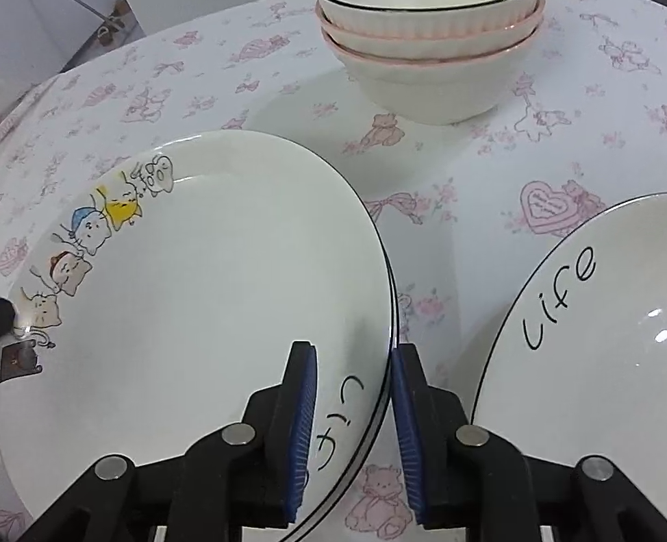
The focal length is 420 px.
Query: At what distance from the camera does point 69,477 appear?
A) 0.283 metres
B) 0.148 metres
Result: B
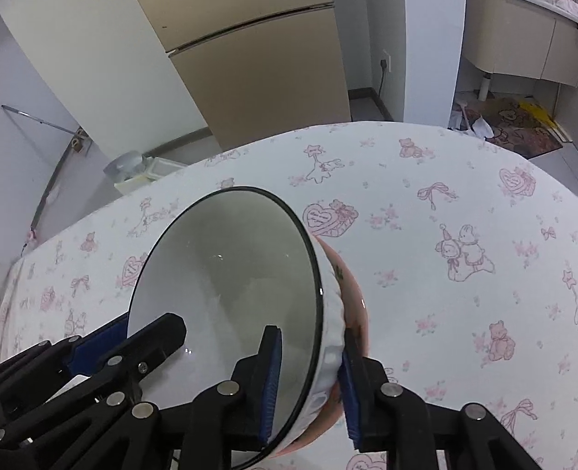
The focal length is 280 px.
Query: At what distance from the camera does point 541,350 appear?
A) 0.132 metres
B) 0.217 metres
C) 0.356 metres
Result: A
